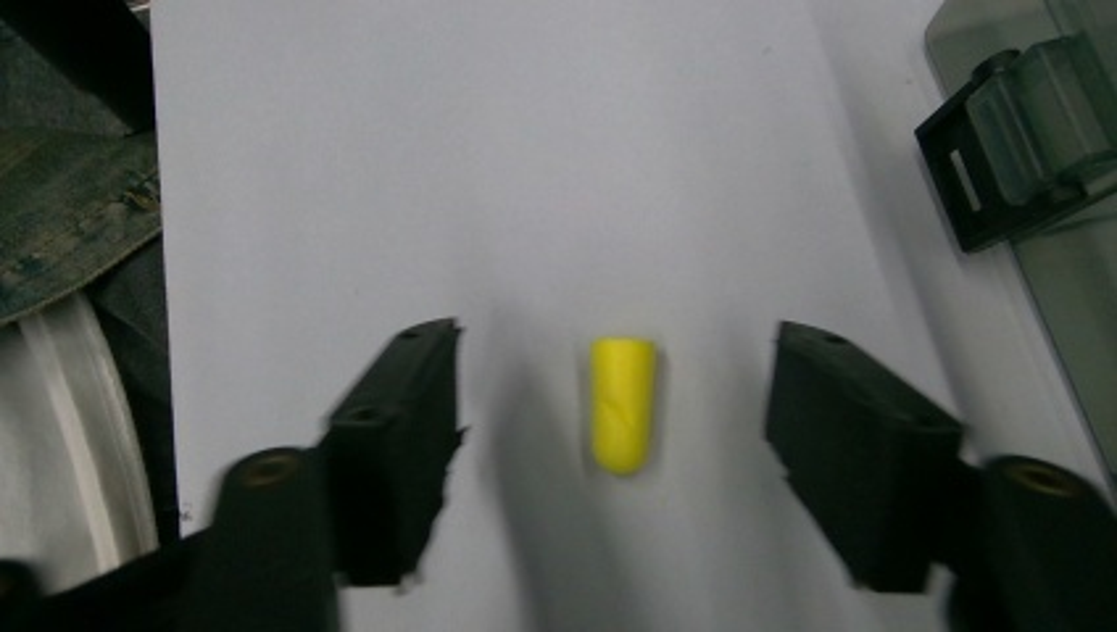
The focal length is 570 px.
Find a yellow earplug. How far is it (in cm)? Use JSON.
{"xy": [625, 404], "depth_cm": 10.7}
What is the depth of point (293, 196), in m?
0.134
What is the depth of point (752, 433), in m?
0.111
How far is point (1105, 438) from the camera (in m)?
0.100
